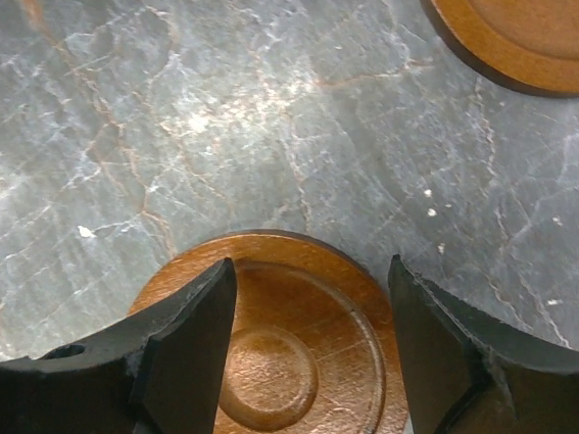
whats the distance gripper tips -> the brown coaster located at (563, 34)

~4.5 inches.

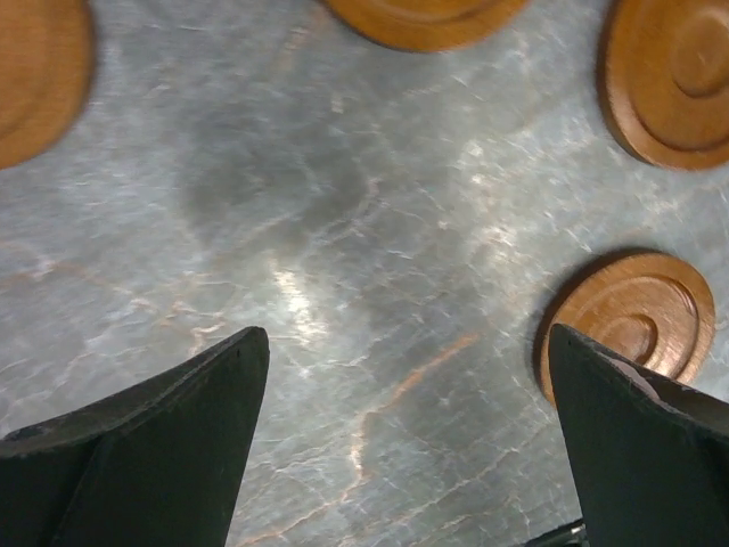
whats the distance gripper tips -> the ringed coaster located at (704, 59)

~7.9 inches.

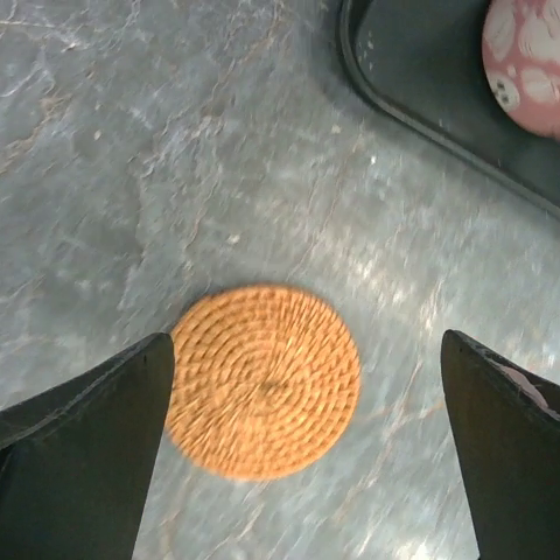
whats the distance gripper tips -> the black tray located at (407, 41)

~7.0 inches.

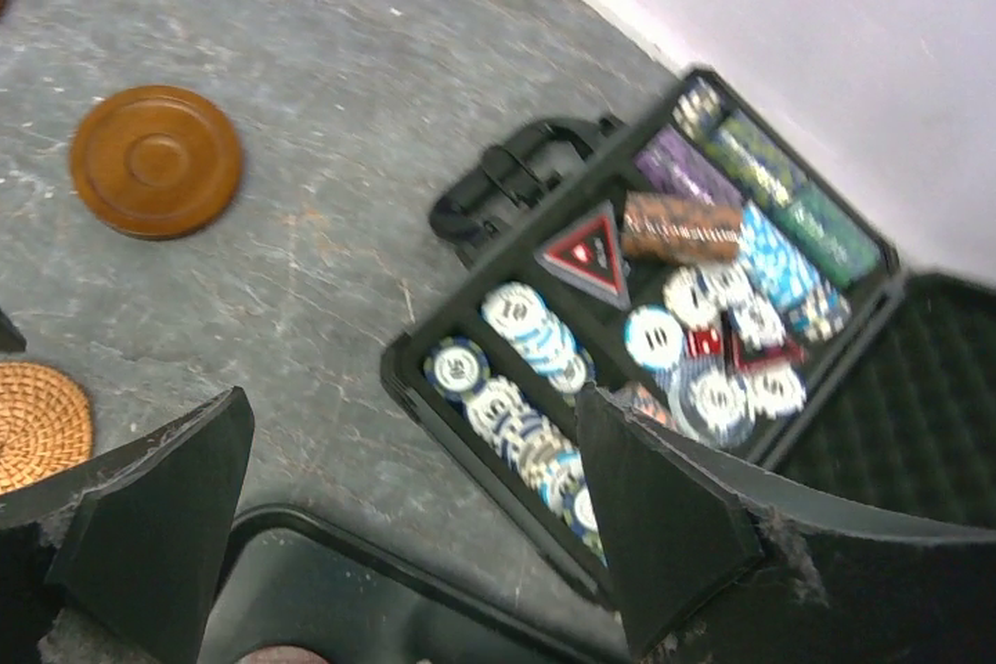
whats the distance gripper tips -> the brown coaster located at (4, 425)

~12.5 inches.

